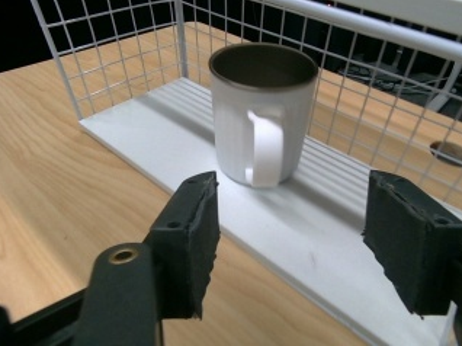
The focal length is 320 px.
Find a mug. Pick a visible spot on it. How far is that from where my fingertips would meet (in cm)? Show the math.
Where the fingertips would meet: pixel (291, 195), depth: about 11.2 cm
Mug: pixel (263, 112), depth: about 21.8 cm
Forward = object depth - fingertip depth = 21.8 - 11.2 = 10.6 cm
Right of the fingertips: about -1.1 cm
Down from the fingertips: about -4.9 cm
Distance = sqrt(forward^2 + right^2 + down^2) = sqrt(10.6^2 + (-1.1)^2 + (-4.9)^2) = 11.7 cm
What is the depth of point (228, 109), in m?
0.245
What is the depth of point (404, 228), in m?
0.079
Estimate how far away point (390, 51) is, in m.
1.984
